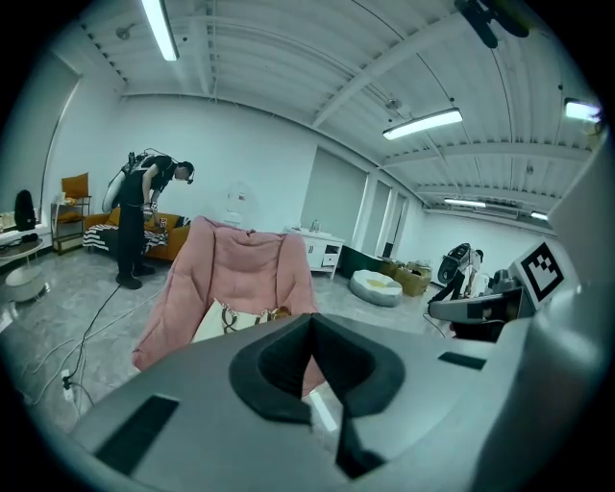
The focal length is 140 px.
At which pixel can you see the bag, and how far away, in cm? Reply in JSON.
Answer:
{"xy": [217, 323], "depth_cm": 46.1}

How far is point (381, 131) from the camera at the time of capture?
1.994 m

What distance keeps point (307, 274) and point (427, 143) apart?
303.8 centimetres

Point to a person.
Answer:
[140,215]

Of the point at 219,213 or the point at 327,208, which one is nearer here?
the point at 219,213

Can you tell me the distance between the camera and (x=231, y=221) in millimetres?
1872

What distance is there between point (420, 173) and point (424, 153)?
993 mm

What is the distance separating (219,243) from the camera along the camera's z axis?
2.199 ft

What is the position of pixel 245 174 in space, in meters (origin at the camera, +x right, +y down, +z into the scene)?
(-0.974, -1.105, 2.023)

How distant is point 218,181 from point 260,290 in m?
2.000

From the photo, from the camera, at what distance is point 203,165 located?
1.724 m

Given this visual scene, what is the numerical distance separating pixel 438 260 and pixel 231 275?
214.05 inches

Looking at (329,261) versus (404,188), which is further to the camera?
(404,188)

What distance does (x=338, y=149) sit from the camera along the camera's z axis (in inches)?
102.98

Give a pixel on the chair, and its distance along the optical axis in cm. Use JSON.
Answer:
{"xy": [239, 270], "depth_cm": 70.0}

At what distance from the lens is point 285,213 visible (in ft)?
7.982

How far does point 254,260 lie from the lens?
2.399ft

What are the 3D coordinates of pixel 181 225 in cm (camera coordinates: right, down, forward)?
(-196.3, -31.1, 181.4)

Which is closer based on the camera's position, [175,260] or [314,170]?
[175,260]

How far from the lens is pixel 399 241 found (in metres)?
3.905
